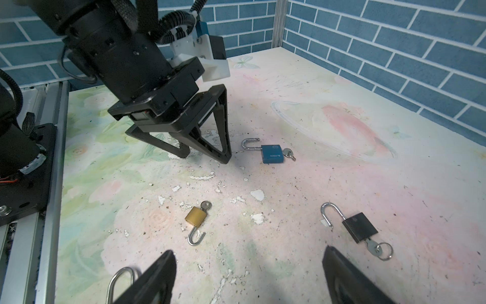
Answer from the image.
Horizontal centring requires the black square padlock @ 359,227 to move toward the left.
In this photo, the way the small brass padlock @ 195,216 must go, left or right, to reach the black square padlock @ 359,227 is right.
